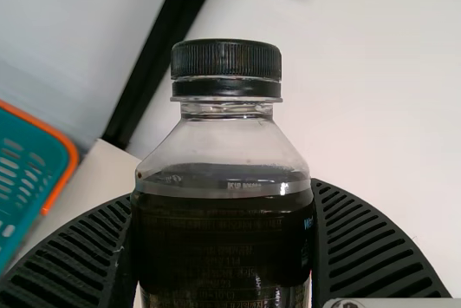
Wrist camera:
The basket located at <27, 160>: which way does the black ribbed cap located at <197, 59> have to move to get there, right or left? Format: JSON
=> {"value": "left"}
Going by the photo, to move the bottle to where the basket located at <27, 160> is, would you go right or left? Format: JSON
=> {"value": "left"}
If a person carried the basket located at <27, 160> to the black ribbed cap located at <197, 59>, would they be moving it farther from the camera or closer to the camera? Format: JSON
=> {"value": "closer"}
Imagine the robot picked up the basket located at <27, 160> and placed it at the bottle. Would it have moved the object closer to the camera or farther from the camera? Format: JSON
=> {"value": "closer"}
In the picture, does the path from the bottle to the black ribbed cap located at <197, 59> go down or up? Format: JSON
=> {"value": "up"}
